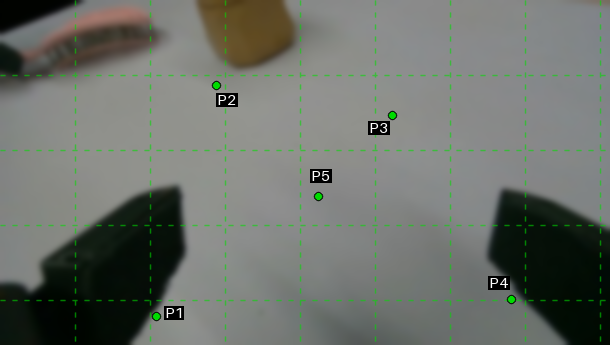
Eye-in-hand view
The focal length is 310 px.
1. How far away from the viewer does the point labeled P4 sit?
About 133 mm.
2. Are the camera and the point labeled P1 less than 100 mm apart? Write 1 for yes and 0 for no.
0
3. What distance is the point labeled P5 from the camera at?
About 186 mm.
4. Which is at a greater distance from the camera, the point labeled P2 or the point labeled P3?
The point labeled P2.
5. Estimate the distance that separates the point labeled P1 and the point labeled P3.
About 188 mm.
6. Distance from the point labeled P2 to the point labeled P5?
About 163 mm.
